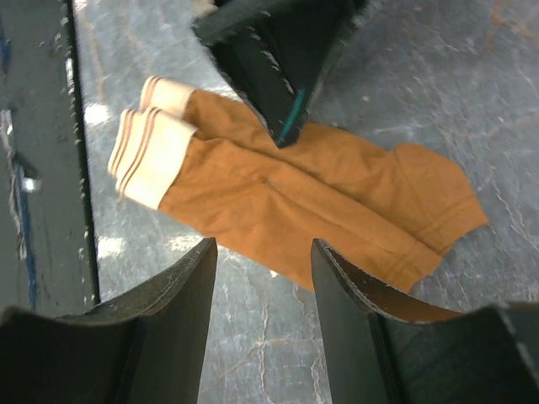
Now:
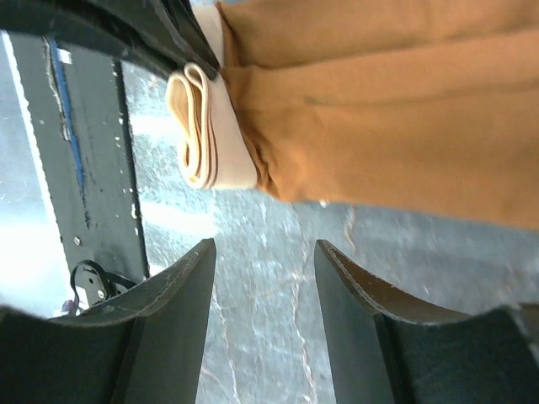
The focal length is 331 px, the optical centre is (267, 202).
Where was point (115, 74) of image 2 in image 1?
[83, 195]
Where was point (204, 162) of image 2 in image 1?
moved
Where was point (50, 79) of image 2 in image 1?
[12, 204]
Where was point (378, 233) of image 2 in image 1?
hidden
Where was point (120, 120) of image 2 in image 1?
[86, 233]
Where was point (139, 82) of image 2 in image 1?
[107, 199]
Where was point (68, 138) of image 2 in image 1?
[24, 256]
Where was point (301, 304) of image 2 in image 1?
[267, 368]
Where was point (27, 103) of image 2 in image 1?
out of view
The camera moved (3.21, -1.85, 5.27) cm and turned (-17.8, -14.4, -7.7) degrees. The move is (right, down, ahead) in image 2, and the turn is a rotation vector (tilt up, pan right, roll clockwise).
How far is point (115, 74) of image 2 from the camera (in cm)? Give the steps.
Same point in image 1: (83, 195)
Lens distortion: small
With the camera's turn undone = (83, 195) rotated by (17.8, 14.4, 7.7) degrees = (182, 75)
Shift in x = 182 - 115 = 67 px
Pixels from centre = 182 - 267 = -85 px
Depth = (focal length * move right - pixels from centre * move ahead) / shift = (331 * 3.21 - (-85) * 5.27) / 67 = (1062.51 - (-447.95)) / 67 = 1510.46 / 67 = 22.5 cm
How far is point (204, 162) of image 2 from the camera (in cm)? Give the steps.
Same point in image 1: it moved, so can't triangulate
Estimated depth ~ 15.5 cm
